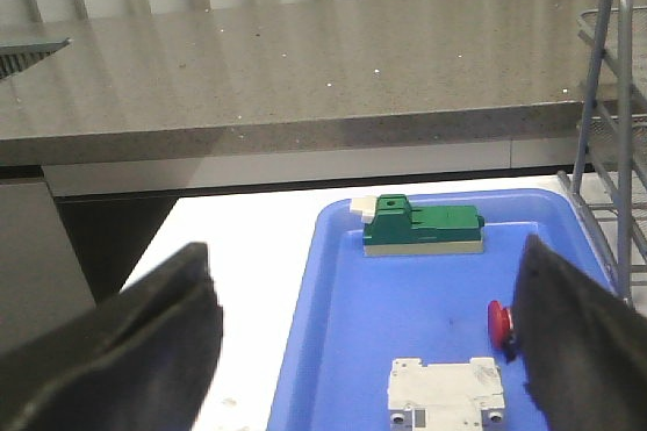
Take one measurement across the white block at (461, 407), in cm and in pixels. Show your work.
Real span ≈ 7.6 cm
Edge pixels: (388, 408), (506, 407)
Apparent span = sqrt((506 - 388)^2 + (408 - 407)^2) = 118 px
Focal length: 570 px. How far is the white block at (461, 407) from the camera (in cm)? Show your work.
Depth = focal length * real span / apparent span = 570 * 7.6 / 118 = 36.7 cm
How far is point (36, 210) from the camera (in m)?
0.746
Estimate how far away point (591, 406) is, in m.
0.084
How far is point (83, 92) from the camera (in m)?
0.837
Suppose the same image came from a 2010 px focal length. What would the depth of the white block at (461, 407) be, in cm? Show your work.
Depth = focal length * real span / apparent span = 2010 * 7.6 / 118 = 129.5 cm
